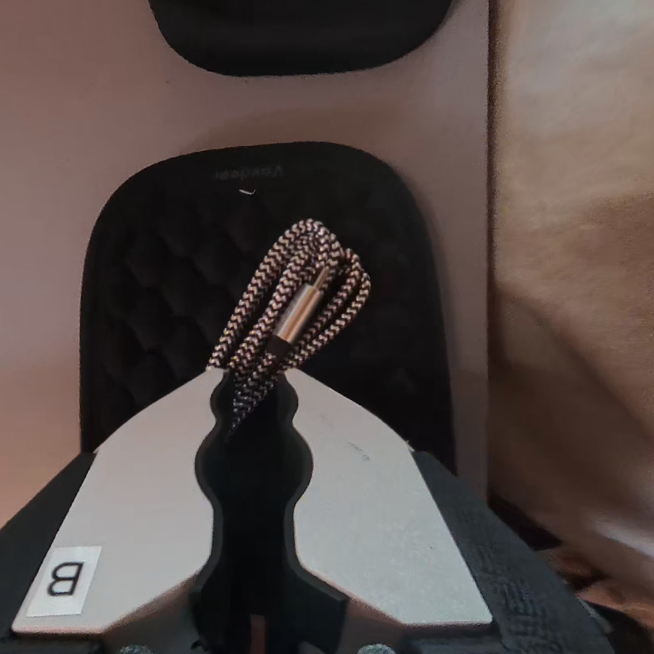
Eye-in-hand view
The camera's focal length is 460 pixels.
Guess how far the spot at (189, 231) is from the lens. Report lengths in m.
Around 0.164 metres.

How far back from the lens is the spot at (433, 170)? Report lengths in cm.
Around 19.7 centimetres.

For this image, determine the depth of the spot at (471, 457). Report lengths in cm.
Around 16.6 centimetres.

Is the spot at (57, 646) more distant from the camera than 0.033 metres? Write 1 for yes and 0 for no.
1

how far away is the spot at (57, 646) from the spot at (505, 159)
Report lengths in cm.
Around 21.1 centimetres.

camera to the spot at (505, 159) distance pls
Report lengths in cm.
Around 20.5 centimetres.

